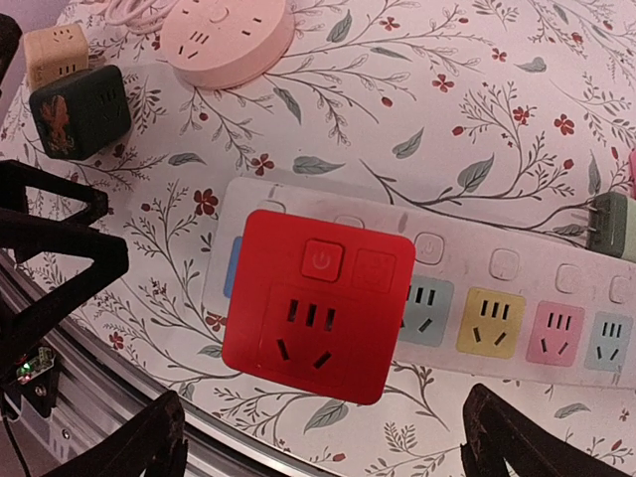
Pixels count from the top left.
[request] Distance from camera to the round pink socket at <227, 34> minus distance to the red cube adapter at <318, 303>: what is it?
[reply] 8.9cm
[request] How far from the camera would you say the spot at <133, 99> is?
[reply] 24.0cm
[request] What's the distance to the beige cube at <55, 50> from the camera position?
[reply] 19.5cm
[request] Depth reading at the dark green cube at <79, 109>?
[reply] 17.7cm
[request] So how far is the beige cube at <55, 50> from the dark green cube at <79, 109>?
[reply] 9.9cm
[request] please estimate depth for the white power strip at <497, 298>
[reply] 15.6cm
